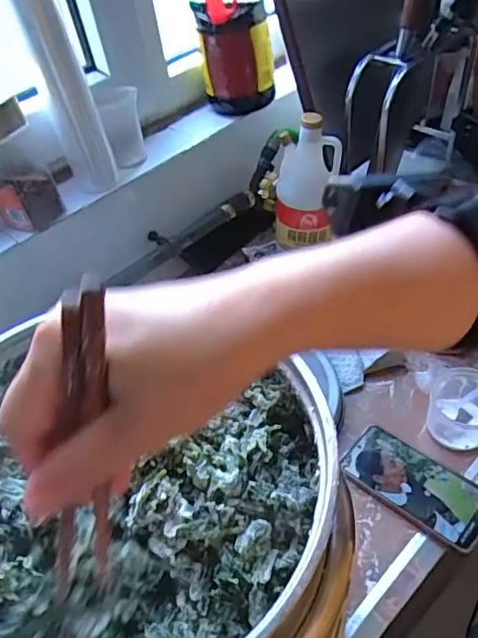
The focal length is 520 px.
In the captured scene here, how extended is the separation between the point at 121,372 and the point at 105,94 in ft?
2.007

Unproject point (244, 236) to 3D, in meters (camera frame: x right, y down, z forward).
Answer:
(0.013, -0.131, 0.903)

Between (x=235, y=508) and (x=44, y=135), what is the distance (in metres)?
0.585

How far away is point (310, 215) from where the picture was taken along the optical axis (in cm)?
76.2

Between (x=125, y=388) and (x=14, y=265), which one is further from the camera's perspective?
(x=14, y=265)

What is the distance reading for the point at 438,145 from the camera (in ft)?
3.089

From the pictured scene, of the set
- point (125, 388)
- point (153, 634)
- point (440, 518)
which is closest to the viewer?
point (125, 388)

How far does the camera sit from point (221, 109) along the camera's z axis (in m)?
0.840

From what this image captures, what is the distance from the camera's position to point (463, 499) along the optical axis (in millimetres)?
525

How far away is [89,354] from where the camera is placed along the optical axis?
18.3 centimetres

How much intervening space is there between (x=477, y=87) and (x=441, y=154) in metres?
0.113

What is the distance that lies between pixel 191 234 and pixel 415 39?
407 millimetres

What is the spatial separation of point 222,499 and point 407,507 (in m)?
0.324

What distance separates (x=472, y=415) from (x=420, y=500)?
0.137 metres

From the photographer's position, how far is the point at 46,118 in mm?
695

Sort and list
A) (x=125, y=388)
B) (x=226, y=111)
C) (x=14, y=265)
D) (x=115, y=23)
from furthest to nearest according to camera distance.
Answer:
1. (x=226, y=111)
2. (x=115, y=23)
3. (x=14, y=265)
4. (x=125, y=388)

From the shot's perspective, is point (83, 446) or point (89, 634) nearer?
point (83, 446)

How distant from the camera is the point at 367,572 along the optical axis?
49.4 centimetres

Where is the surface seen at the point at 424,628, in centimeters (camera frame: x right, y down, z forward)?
(40.8, 68.2, 105.1)

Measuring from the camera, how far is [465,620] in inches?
41.19

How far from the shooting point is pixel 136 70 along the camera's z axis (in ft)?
2.561

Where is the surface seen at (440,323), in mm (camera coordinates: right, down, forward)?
(94, 3, 240)

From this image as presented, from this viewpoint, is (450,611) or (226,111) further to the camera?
(450,611)
